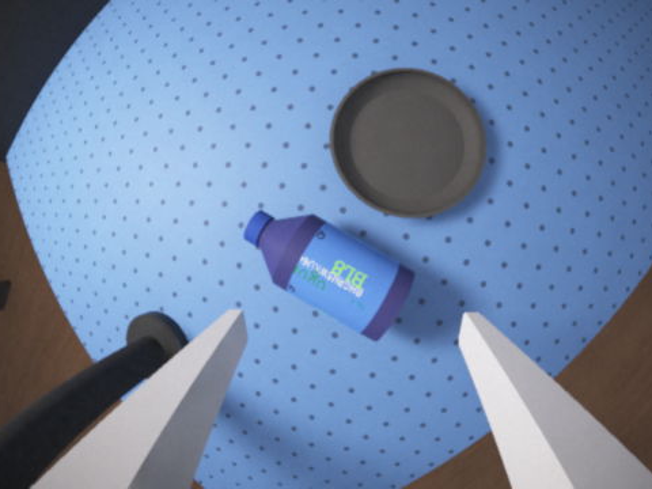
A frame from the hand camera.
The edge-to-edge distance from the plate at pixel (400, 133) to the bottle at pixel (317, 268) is 3 centimeters.
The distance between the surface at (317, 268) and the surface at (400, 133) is 15 centimeters.
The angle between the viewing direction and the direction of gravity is 9 deg.
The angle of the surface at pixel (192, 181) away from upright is 90 deg.
